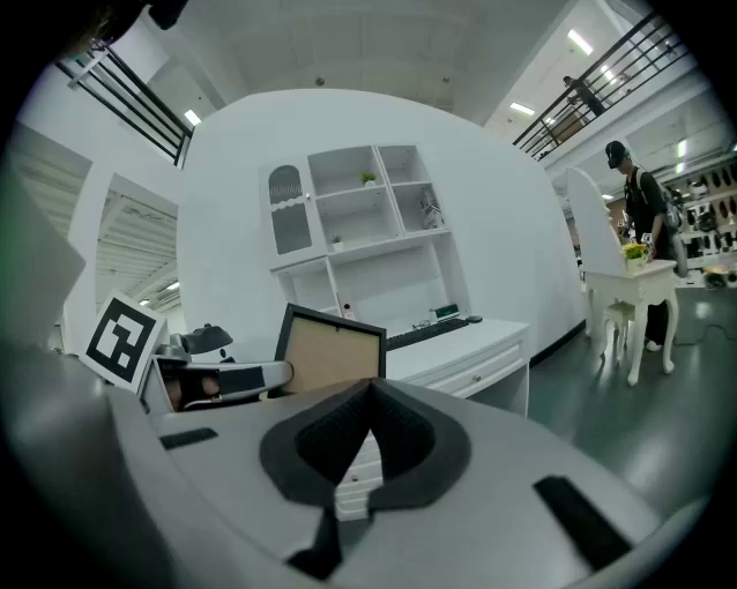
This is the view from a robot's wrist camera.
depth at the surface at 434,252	1176 millimetres
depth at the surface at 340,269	1106 millimetres
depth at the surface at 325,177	1064 millimetres
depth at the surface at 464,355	504 millimetres
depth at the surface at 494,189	1196 millimetres
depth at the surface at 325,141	1117 millimetres
